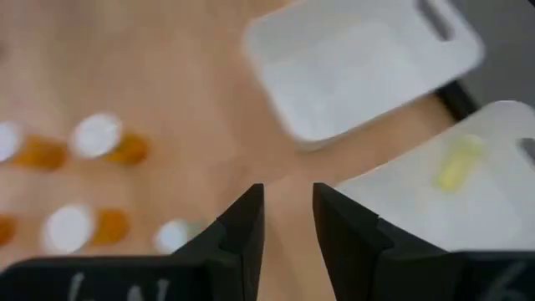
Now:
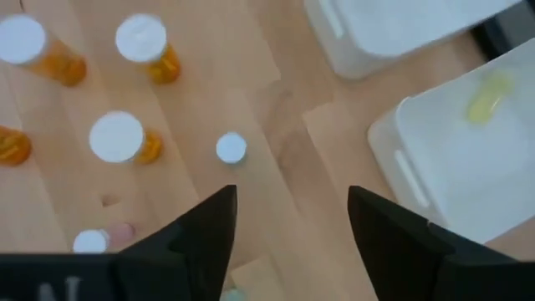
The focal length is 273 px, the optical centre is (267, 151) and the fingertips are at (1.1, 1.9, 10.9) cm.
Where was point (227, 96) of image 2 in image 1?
[189, 174]
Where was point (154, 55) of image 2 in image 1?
[107, 149]
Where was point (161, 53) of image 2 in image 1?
[114, 147]
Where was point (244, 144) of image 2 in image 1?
[185, 231]
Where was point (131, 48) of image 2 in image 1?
[90, 143]
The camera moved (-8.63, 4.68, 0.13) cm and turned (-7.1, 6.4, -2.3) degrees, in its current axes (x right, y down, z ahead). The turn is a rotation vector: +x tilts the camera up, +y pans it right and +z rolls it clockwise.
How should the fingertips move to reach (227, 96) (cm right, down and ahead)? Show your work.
Match in image 1: (189, 174)
Lens distortion: small
Corrected for the turn = (189, 174) rotated by (7.1, -6.4, 2.3) degrees = (155, 136)
Parallax in x = 155 - 227 = -72 px
Pixels from centre = 155 - 267 = -112 px
Depth = (focal length * move right - pixels from centre * move ahead) / parallax = (273 * (-8.63) - (-112) * 0.13) / (-72) = (-2355.99 - (-14.56)) / (-72) = -2341.43 / (-72) = 32.5 cm
Right of the camera = (x - centre x) * depth / focal length = (227 - 267) * 32.5 / 273 = -4.8 cm
Down from the camera = (y - centre y) * depth / focal length = (96 - 151) * 32.5 / 273 = -6.5 cm
Offset = (right, down, depth) - fingertips = (-4.8, -6.5, 32.5) - (1.1, 1.9, 10.9) = (-5.9, -8.4, 21.6) cm
Between the fingers? no
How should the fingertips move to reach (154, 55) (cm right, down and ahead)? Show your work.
Match in image 1: (107, 149)
Lens distortion: small
Corrected for the turn = (107, 149) rotated by (7.1, -6.4, 2.3) degrees = (62, 106)
Parallax in x = 62 - 154 = -92 px
Pixels from centre = 62 - 267 = -205 px
Depth = (focal length * move right - pixels from centre * move ahead) / parallax = (273 * (-8.63) - (-205) * 0.13) / (-92) = (-2355.99 - (-26.65)) / (-92) = -2329.34 / (-92) = 25.3 cm
Right of the camera = (x - centre x) * depth / focal length = (154 - 267) * 25.3 / 273 = -10.5 cm
Down from the camera = (y - centre y) * depth / focal length = (55 - 151) * 25.3 / 273 = -8.9 cm
Offset = (right, down, depth) - fingertips = (-10.5, -8.9, 25.3) - (1.1, 1.9, 10.9) = (-11.6, -10.8, 14.4) cm
Between the fingers? no
